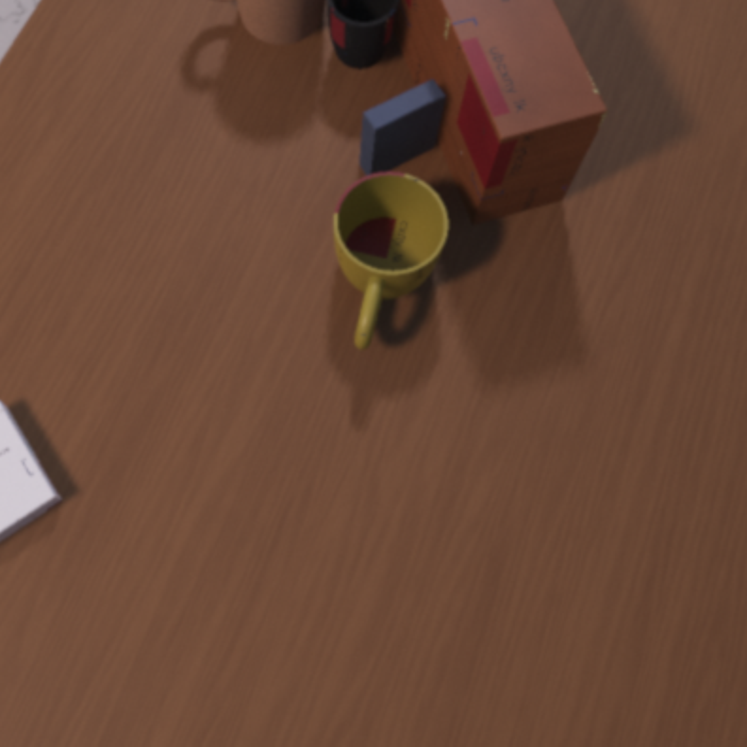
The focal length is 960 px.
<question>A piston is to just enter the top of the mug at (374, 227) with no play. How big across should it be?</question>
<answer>6.6 centimeters</answer>
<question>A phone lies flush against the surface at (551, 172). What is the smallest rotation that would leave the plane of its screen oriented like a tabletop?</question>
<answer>90°</answer>
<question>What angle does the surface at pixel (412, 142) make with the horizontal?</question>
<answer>90°</answer>
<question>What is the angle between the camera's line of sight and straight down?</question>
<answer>18°</answer>
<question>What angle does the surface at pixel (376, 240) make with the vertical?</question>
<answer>90°</answer>
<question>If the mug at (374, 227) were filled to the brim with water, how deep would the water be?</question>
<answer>5.0 centimeters</answer>
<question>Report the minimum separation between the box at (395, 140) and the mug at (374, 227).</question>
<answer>2.5 centimeters</answer>
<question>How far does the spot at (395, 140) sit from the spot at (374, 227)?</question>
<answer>5.9 centimeters</answer>
